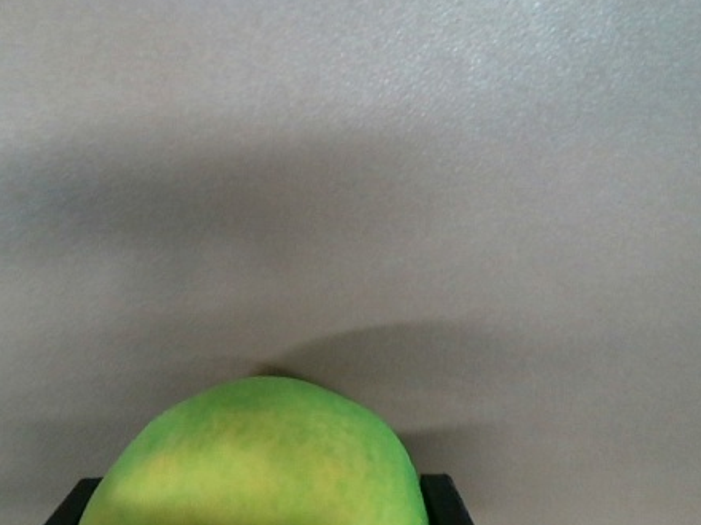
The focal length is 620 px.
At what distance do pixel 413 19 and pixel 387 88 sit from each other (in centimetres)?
1.6

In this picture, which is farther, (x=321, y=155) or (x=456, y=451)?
(x=456, y=451)

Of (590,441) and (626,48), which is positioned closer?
(626,48)

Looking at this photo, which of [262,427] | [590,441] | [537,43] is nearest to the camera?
[262,427]

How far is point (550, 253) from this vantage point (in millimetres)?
160

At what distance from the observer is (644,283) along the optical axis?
0.533ft

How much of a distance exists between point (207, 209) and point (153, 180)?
0.051 ft

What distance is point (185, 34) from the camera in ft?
0.477

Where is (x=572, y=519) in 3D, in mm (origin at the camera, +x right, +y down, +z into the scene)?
(63, 74, 179)

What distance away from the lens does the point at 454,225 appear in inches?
6.21

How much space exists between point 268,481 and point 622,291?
105 millimetres

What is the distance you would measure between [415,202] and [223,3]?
0.066 meters

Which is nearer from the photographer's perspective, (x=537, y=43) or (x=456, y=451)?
(x=537, y=43)

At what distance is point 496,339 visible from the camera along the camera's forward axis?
0.165 meters

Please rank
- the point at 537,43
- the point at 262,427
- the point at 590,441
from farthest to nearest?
the point at 590,441 > the point at 537,43 > the point at 262,427

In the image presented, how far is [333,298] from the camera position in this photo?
16.2cm

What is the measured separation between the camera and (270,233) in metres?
0.157

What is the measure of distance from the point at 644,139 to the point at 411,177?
0.056 m

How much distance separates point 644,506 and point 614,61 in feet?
0.400

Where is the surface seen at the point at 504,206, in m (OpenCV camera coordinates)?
(0.038, -0.014, 0.157)

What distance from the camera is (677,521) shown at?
0.589 ft

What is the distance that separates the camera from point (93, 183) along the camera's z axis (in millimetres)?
153

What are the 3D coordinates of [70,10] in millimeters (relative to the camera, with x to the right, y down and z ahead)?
(-67, -61, 144)
